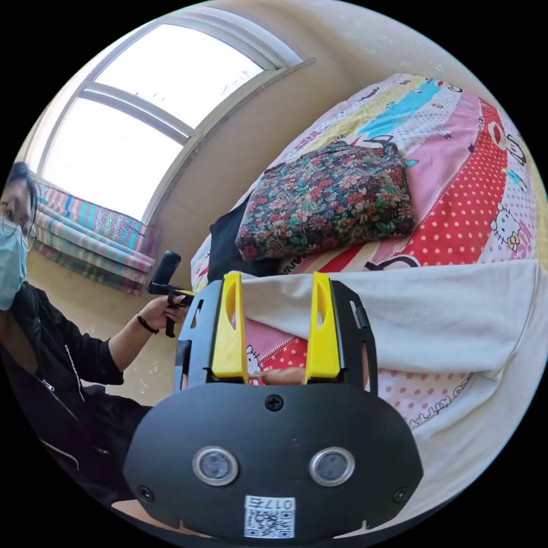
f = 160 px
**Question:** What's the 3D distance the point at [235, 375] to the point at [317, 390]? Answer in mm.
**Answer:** 34

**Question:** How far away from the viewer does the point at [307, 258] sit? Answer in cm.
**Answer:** 28.1

